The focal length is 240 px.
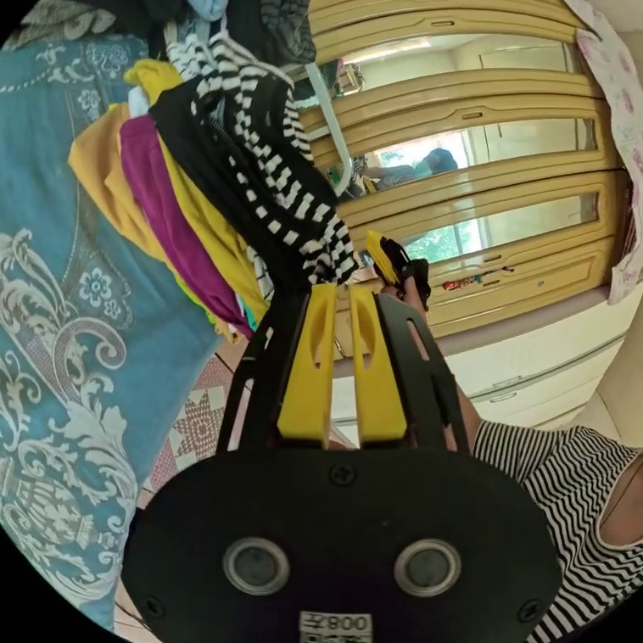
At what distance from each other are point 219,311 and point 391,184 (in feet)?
2.40

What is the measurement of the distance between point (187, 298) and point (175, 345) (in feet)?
0.19

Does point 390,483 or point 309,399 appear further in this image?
point 309,399

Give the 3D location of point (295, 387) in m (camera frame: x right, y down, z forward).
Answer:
(-0.009, 0.022, 0.078)

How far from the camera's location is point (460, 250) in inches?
32.38

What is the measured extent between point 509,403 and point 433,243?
1339 mm

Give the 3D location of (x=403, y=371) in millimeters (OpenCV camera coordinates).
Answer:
(28, 17, 79)

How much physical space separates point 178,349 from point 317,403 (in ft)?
0.80

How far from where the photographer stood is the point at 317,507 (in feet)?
0.15

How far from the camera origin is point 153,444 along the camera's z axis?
7.70 inches

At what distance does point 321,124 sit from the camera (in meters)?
0.56

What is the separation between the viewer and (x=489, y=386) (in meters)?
1.21

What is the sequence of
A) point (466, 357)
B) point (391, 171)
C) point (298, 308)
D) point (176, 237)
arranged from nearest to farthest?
point (298, 308) < point (176, 237) < point (391, 171) < point (466, 357)

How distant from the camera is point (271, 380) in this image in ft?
0.26

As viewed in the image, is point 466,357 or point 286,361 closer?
point 286,361

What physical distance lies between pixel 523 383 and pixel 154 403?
178.0 cm

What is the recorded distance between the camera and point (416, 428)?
6.3 cm

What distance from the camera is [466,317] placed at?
3.261ft

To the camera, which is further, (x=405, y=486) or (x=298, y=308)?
(x=298, y=308)

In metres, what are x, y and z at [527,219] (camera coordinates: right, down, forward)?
(0.824, -0.393, 0.677)

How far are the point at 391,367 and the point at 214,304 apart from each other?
0.23 m

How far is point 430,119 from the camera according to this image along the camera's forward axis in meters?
0.53

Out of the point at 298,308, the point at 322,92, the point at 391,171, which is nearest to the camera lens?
the point at 298,308
